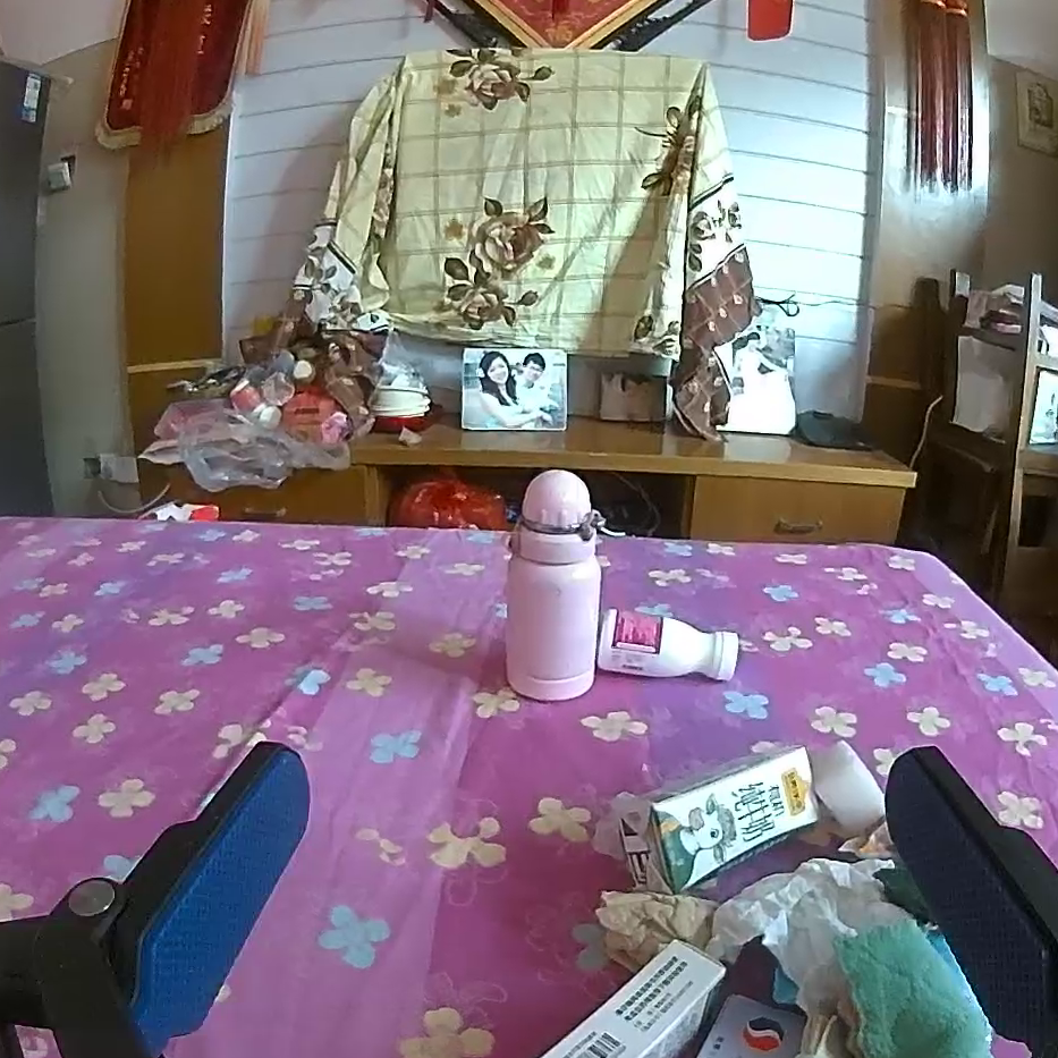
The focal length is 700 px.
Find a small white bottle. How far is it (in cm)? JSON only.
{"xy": [669, 645], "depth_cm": 54.1}
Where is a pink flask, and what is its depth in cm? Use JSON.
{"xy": [549, 603], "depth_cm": 49.4}
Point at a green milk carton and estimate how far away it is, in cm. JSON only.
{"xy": [731, 823], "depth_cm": 33.6}
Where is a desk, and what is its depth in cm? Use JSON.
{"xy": [42, 640], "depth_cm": 52.5}
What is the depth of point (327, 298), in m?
1.426
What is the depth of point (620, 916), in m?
0.293
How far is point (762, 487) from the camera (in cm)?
153.9
